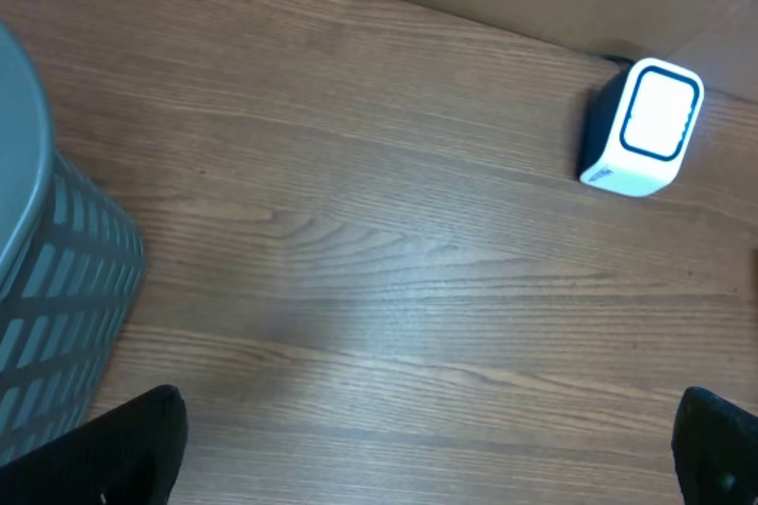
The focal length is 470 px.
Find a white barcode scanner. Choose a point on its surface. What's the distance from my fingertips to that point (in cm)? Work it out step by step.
Where the fingertips would meet: pixel (419, 413), depth ≈ 9.5 cm
White barcode scanner: pixel (647, 103), depth ≈ 45.6 cm
Forward = object depth - fingertip depth = 45.6 - 9.5 = 36.1 cm
Right of the fingertips ≈ 22.2 cm
Down from the fingertips ≈ -17.9 cm
Distance = √(forward² + right² + down²) = √(36.1² + 22.2² + (-17.9)²) = 46.0 cm
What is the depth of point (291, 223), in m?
0.448
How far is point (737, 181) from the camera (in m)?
0.569
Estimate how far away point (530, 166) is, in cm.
50.9
